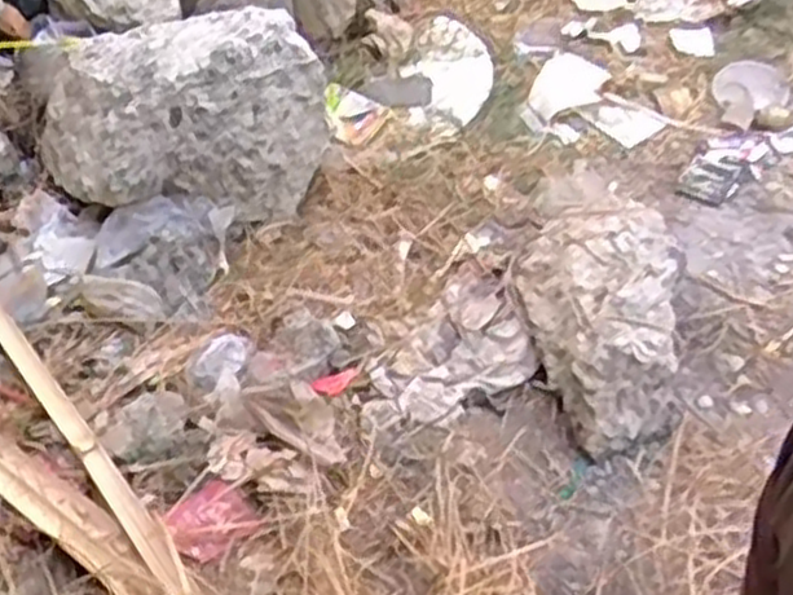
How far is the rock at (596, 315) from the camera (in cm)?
101.7
